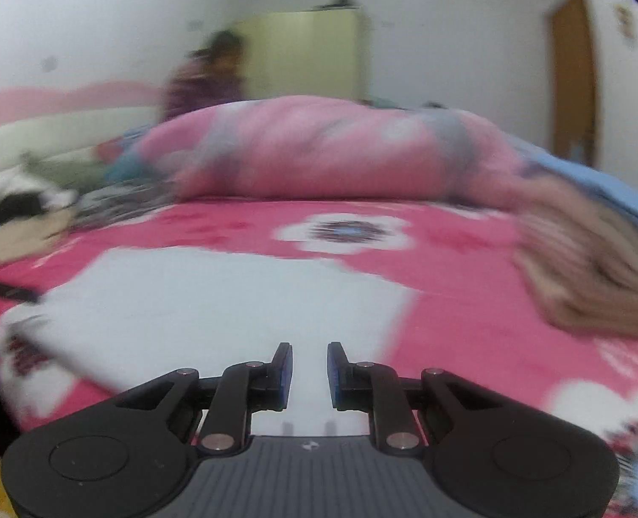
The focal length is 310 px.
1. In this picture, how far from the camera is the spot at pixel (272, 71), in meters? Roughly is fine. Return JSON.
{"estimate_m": 2.1}
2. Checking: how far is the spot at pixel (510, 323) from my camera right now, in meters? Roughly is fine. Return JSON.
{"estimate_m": 0.3}
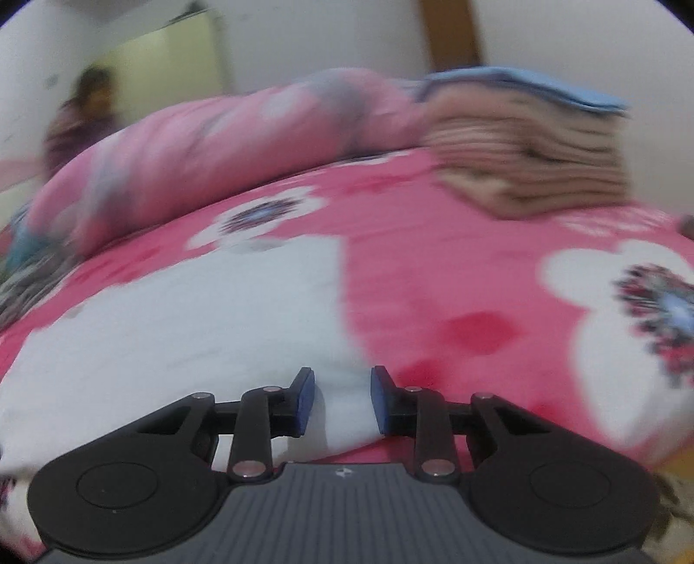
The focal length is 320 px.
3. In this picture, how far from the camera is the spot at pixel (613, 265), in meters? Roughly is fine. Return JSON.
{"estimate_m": 0.2}
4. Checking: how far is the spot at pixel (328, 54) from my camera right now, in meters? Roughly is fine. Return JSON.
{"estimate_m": 2.0}
